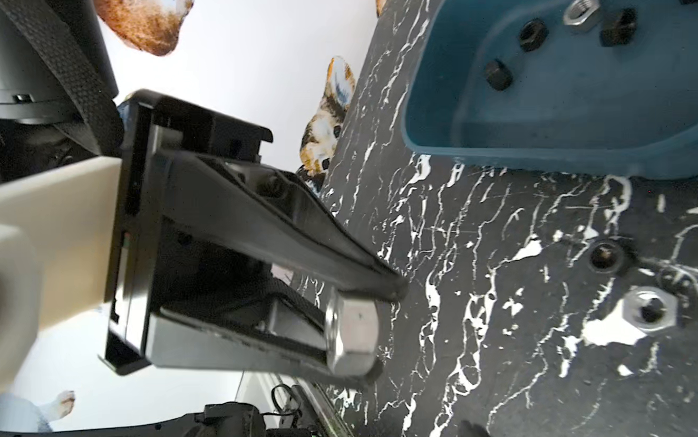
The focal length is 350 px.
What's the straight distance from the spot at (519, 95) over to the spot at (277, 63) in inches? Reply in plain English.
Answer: Approximately 17.0 inches.
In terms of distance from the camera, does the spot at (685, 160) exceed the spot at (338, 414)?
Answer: no
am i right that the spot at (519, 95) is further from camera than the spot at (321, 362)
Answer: yes
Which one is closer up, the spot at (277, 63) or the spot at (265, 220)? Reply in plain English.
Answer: The spot at (265, 220), it seems.
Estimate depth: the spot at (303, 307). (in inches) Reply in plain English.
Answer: Roughly 5.6 inches from the viewpoint.
